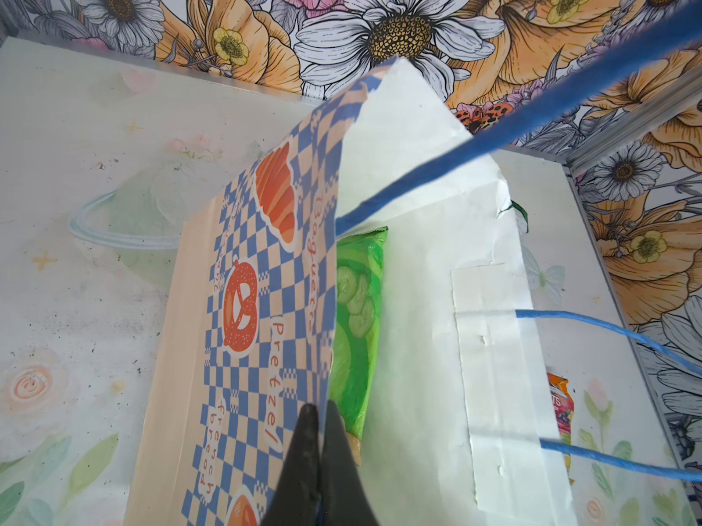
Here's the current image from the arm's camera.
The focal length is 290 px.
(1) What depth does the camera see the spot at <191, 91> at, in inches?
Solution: 18.6
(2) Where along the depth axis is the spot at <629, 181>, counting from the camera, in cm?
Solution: 72.0
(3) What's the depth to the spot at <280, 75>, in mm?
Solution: 537
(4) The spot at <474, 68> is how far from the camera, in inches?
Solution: 22.3
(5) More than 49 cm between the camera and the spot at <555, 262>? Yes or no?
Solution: yes
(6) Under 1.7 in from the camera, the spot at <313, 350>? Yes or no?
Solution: no
